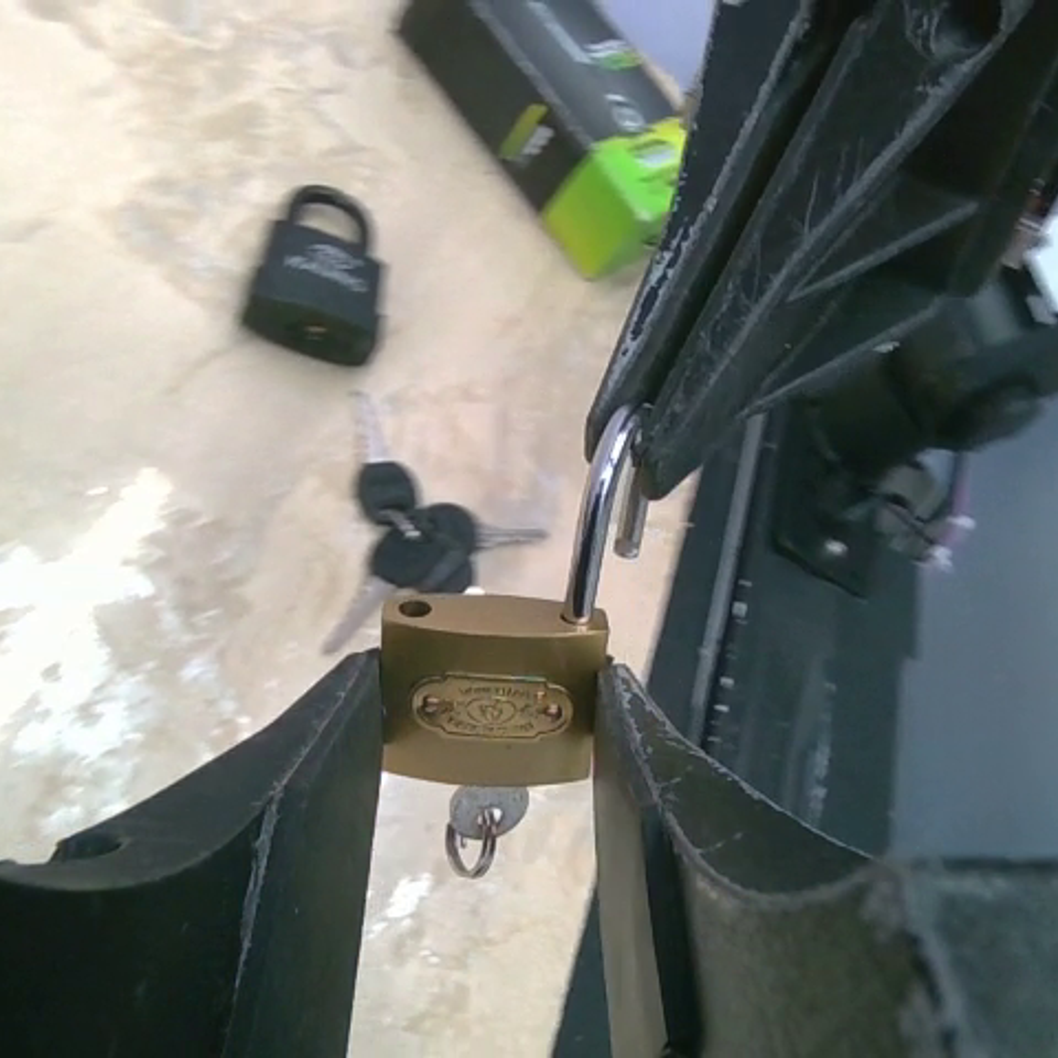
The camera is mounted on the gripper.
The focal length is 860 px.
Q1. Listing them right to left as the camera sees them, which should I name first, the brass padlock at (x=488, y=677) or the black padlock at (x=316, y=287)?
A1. the brass padlock

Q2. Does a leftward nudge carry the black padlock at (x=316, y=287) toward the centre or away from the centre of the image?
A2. away from the centre

